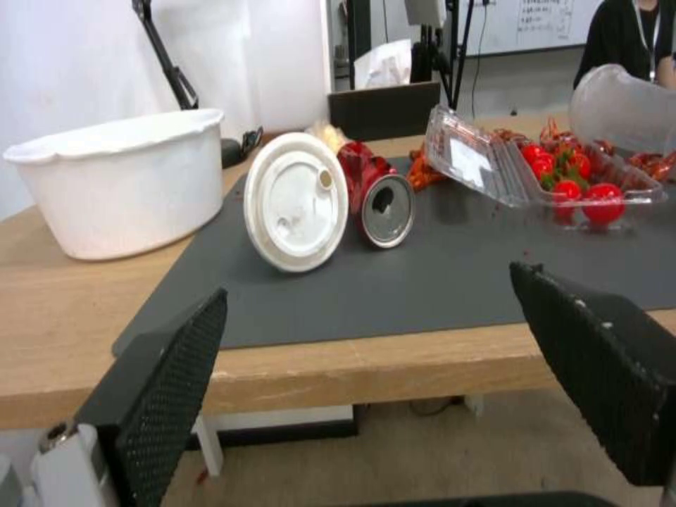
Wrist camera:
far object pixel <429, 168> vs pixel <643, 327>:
pixel <429, 168>
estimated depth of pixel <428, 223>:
0.36 m
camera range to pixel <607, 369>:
0.08 m
